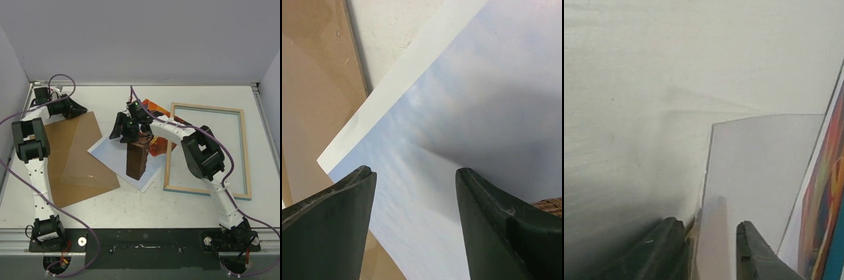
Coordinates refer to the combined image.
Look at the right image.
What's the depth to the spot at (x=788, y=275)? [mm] 93
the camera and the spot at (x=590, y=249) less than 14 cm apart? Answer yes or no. Yes.
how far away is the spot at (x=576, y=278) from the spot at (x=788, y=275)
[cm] 5.0
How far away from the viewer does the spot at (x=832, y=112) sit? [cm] 34.4
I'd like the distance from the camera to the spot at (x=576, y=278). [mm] 108
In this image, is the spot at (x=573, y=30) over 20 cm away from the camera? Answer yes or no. No.
